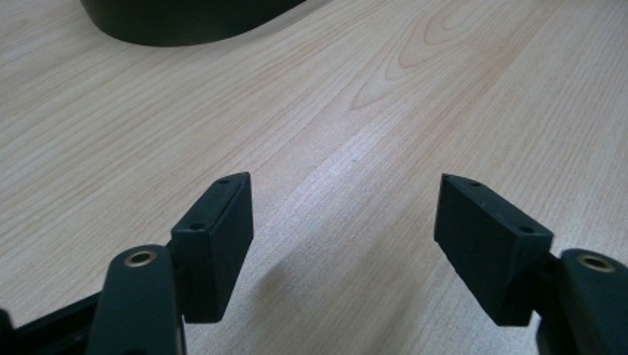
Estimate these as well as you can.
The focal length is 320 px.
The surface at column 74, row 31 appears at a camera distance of 0.208 metres.
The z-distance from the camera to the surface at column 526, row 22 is 0.208 metres.
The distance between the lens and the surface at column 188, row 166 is 0.143 metres.
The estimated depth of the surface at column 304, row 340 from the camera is 0.102 metres.
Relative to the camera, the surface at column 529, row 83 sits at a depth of 0.173 metres.
